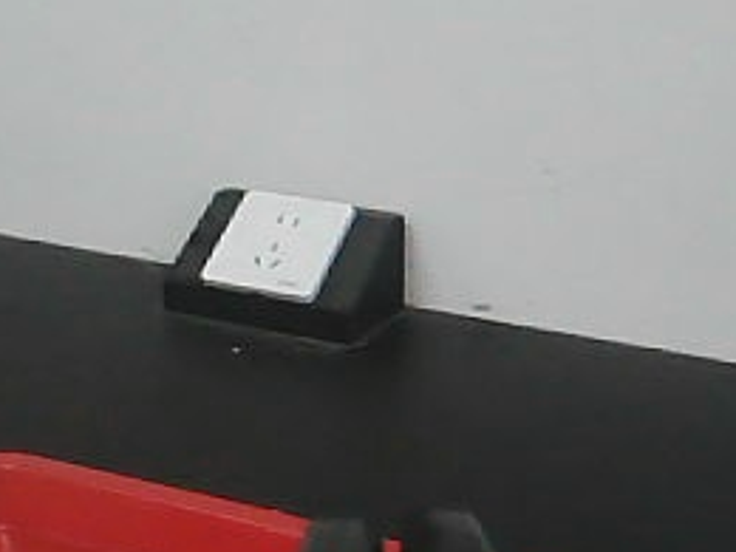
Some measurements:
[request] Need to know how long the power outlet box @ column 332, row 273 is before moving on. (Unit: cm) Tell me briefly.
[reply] Somewhere around 15.6 centimetres.
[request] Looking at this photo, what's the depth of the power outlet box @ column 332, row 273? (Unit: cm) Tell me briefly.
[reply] Approximately 94.5 centimetres.
